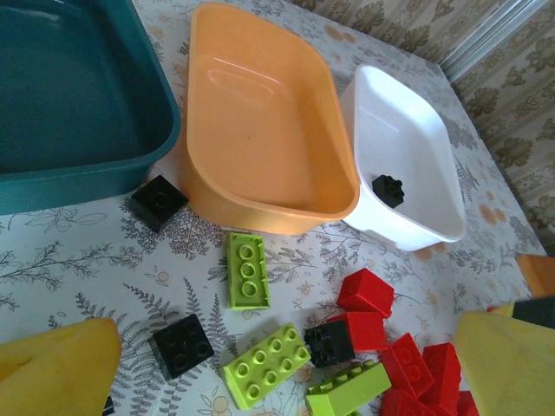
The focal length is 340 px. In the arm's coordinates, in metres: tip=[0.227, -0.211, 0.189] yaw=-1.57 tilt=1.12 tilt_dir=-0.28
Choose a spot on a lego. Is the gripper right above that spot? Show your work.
Lego: at (251, 376)
Spot straight below the gripper: (153, 391)
Offset right in the image ≈ 0.061 m
Offset up in the image ≈ 0.010 m
Image right, in the arm's axes = (cos(yaw), sin(yaw)) = (cos(-1.57), sin(-1.57)) = (0.001, -1.000)
Image up, in the arm's axes = (-sin(yaw), cos(yaw)) = (1.000, 0.001)
Move = offset right × image right + offset up × image up = 0.061 × (0.001, -1.000) + 0.010 × (1.000, 0.001) = (0.010, -0.061) m
New position = tip + move = (0.227, -0.211) + (0.010, -0.061) = (0.237, -0.272) m
Distance to move = √(0.010² + (-0.061)²) = 0.062 m
Lined up (within 0.02 m)? 0.062 ≥ 0.02, so no
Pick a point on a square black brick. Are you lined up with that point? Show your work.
Square black brick: at (157, 201)
Spot straight below the gripper: (153, 391)
Offset right in the image ≈ -0.027 m
Offset up in the image ≈ 0.126 m
Image right, in the arm's axes = (cos(yaw), sin(yaw)) = (cos(-1.57), sin(-1.57)) = (0.001, -1.000)
Image up, in the arm's axes = (-sin(yaw), cos(yaw)) = (1.000, 0.001)
Move = offset right × image right + offset up × image up = -0.027 × (0.001, -1.000) + 0.126 × (1.000, 0.001) = (0.126, 0.027) m
New position = tip + move = (0.227, -0.211) + (0.126, 0.027) = (0.353, -0.184) m
Distance to move = √(0.126² + 0.027²) = 0.129 m
Lined up (within 0.02 m)? 0.129 ≥ 0.02, so no
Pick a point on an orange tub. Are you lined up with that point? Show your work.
Orange tub: at (269, 166)
Spot straight below the gripper: (153, 391)
Offset right in the image ≈ 0.075 m
Offset up in the image ≈ 0.213 m
Image right, in the arm's axes = (cos(yaw), sin(yaw)) = (cos(-1.57), sin(-1.57)) = (0.001, -1.000)
Image up, in the arm's axes = (-sin(yaw), cos(yaw)) = (1.000, 0.001)
Move = offset right × image right + offset up × image up = 0.075 × (0.001, -1.000) + 0.213 × (1.000, 0.001) = (0.213, -0.075) m
New position = tip + move = (0.227, -0.211) + (0.213, -0.075) = (0.440, -0.286) m
Distance to move = √(0.213² + (-0.075)²) = 0.226 m
Lined up (within 0.02 m)? 0.226 ≥ 0.02, so no
